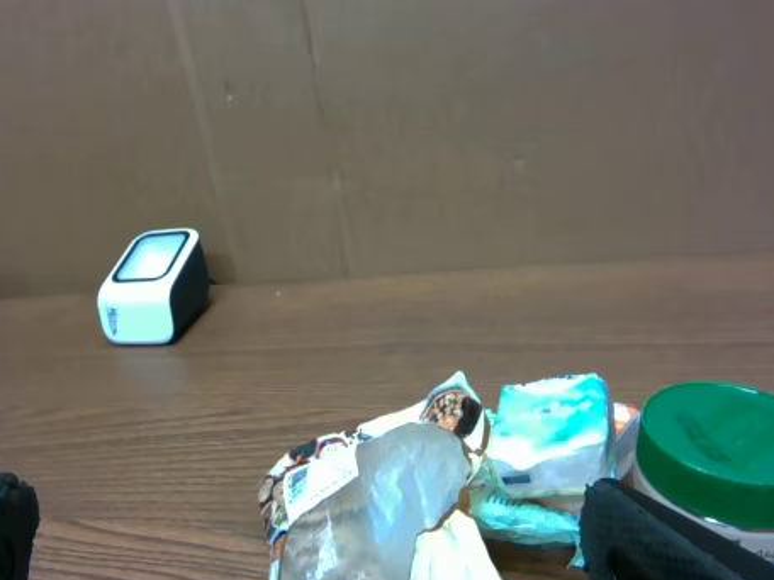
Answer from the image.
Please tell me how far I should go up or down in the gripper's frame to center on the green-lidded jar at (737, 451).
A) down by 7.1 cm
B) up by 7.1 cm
A
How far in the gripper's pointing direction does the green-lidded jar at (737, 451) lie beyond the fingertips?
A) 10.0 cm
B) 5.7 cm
A
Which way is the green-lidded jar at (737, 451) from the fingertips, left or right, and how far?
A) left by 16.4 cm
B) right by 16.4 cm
B
